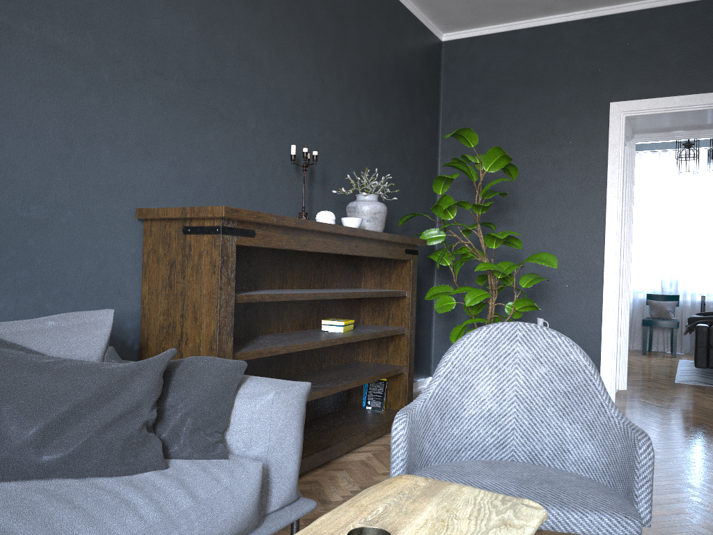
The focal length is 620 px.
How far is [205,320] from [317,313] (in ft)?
4.36

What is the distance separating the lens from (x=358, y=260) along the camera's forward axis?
401 centimetres

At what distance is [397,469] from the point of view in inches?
64.0

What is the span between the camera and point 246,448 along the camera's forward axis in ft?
6.00

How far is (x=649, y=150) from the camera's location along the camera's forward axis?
8.62 metres

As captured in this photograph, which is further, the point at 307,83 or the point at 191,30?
the point at 307,83

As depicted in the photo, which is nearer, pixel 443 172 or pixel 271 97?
pixel 271 97

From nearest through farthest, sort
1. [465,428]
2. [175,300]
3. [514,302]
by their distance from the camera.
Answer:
1. [465,428]
2. [175,300]
3. [514,302]

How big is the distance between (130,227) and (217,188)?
1.78 feet

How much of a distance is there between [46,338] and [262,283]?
142cm

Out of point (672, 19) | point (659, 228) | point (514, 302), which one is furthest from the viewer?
point (659, 228)

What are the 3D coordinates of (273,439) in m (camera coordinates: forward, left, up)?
(1.84, 0.25, -0.48)

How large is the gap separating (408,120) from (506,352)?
320 centimetres

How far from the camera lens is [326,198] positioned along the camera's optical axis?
3714 millimetres

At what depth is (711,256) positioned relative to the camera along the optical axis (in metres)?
8.25

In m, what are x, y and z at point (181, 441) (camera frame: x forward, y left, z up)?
(1.70, 0.48, -0.45)

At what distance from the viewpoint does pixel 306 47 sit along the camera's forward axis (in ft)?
11.4

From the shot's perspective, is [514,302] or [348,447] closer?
[348,447]

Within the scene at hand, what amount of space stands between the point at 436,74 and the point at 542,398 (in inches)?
156

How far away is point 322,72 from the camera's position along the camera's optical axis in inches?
143

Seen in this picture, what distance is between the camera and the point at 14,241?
202cm

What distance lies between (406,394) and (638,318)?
19.9ft

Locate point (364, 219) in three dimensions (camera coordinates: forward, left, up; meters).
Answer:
(3.52, -0.05, 0.33)
